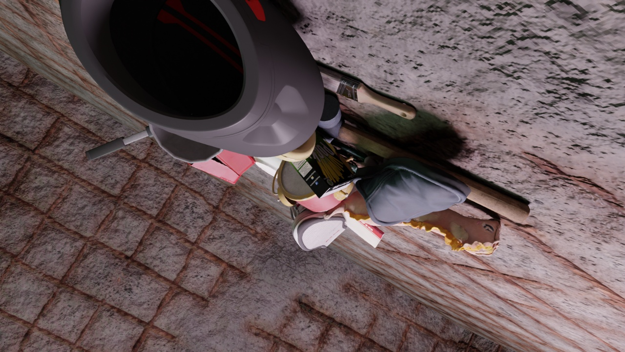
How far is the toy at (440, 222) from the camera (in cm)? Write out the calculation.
Edge pixels: (329, 211), (497, 247)
True size ~ 28.5 cm
Size in the image = sqrt((497 - 329)**2 + (247 - 211)**2) = 172 px
Focal length ~ 450 px
Depth = focal length * true size / size in the image = 450 * 28.5 / 172 = 74.6 cm
